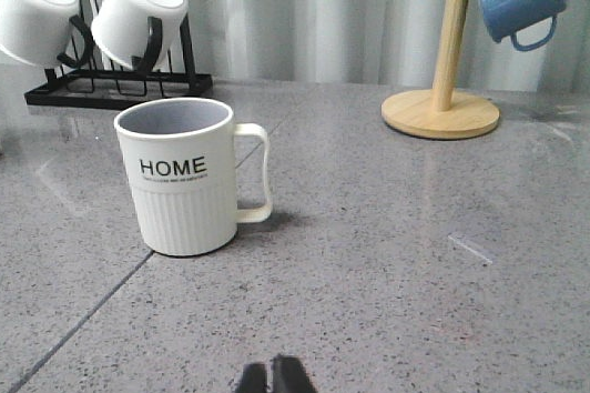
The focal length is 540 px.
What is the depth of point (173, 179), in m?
0.369
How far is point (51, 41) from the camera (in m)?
0.676
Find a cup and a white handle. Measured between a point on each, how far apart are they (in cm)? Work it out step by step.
Cup: at (175, 141), depth ≈ 35.4 cm
White handle: at (244, 130), depth ≈ 38.7 cm
Gap in the image plane ≈ 4.6 cm
Depth gap = 38.7 - 35.4 = 3.3 cm
Total distance = √(gap in the image plane² + depth gap²) = √(4.6² + 3.3²) = 5.7 cm
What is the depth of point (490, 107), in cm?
61.8
